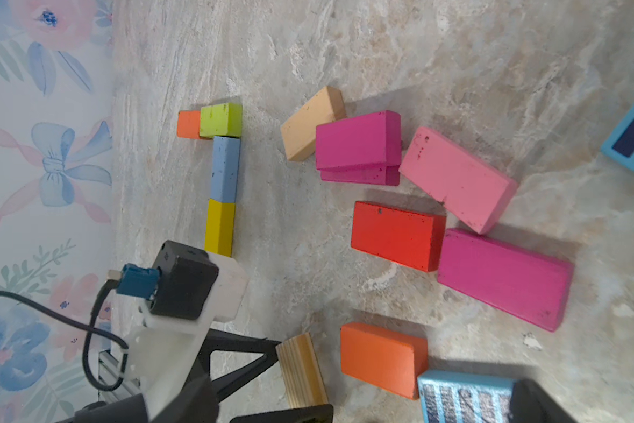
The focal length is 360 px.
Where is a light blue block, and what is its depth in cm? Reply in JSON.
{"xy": [225, 145], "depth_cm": 35.7}
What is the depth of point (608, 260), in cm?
16.0
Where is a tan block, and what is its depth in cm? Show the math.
Pixel: (325, 109)
Opposite edges: (285, 150), (342, 96)
Size in pixels = √((342 - 285)² + (150 - 96)²) = 79 px
Physical size ≈ 6.3 cm
Depth = focal length · physical size / size in pixels = 360 · 6.3 / 79 = 28.7 cm
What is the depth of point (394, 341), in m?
0.22
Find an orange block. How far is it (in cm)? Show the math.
Pixel: (382, 356)
Opposite edges: (374, 385), (388, 330)
Size in pixels = √((388 - 374)² + (385 - 330)²) = 57 px
Physical size ≈ 3.4 cm
Depth = focal length · physical size / size in pixels = 360 · 3.4 / 57 = 21.5 cm
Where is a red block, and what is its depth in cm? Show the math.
Pixel: (397, 235)
Opposite edges: (392, 260), (401, 209)
Size in pixels = √((401 - 392)² + (260 - 209)²) = 52 px
Physical size ≈ 3.0 cm
Depth = focal length · physical size / size in pixels = 360 · 3.0 / 52 = 20.8 cm
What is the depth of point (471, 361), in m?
0.20
